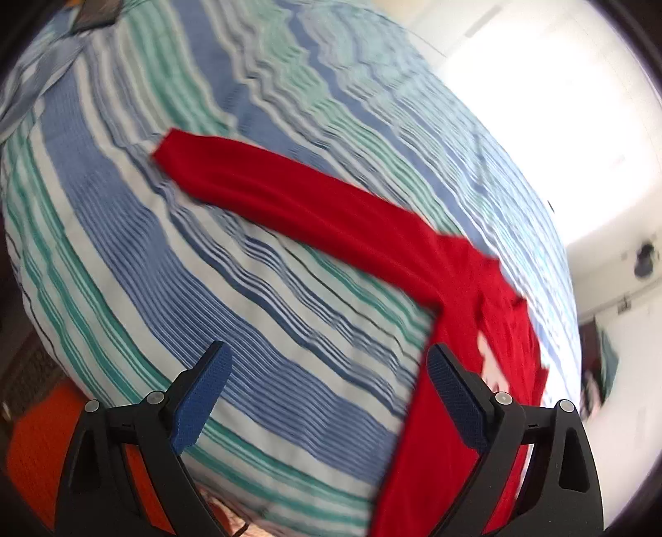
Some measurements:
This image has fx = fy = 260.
Report the depth value at the spot at pixel x=371, y=67. I need it in cm. Leave out the unit. Answer: 44.1
how far away is the sweater located at x=467, y=330 from the camera in this shot
I need it in cm. Leave out the unit. Answer: 29.1
In terms of depth, which comes first from the camera: the striped bedspread located at x=269, y=330 or the spot at pixel x=333, y=304? Answer: striped bedspread located at x=269, y=330
How far off is the spot at pixel x=327, y=357 from whoever took this picture (cm)? Leave out the unit. Answer: 18.9
what is distance between the striped bedspread located at x=269, y=330 and the sweater located at x=467, y=330
I need it in cm. Leave out the unit. Answer: 25.6
How much greater is the camera distance to the spot at pixel x=428, y=187 than to the spot at pixel x=295, y=456 (cm)? Leave out the unit. Answer: 23.6
Depth reading at the spot at pixel x=376, y=359 (cm)? Leave out the unit. Answer: 21.1
From this vantage point, how far off is the spot at pixel x=449, y=253 (cm)? Leave out the unit. Answer: 33.6
